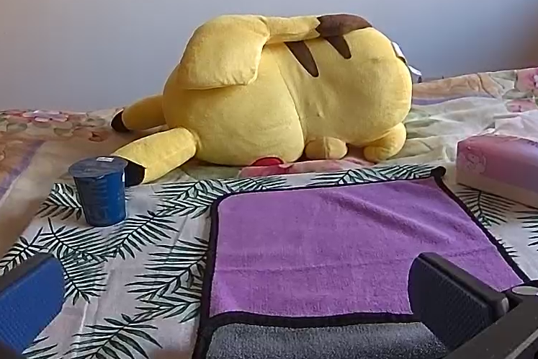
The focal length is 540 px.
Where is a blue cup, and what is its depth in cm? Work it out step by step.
Pixel: (100, 189)
Edges: (98, 157), (98, 227)
Size in pixels = 227 - 157 = 70 px
True size: about 8.0 cm
Depth = focal length * true size / size in pixels = 540 * 8.0 / 70 = 61.7 cm
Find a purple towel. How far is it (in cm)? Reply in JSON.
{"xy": [343, 247], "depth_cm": 50.7}
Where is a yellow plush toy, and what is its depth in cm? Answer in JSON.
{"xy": [286, 89], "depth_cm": 78.9}
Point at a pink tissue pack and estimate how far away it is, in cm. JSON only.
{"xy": [523, 171], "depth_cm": 55.3}
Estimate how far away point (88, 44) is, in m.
1.817
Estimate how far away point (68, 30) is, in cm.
180.0
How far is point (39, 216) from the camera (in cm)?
60.2
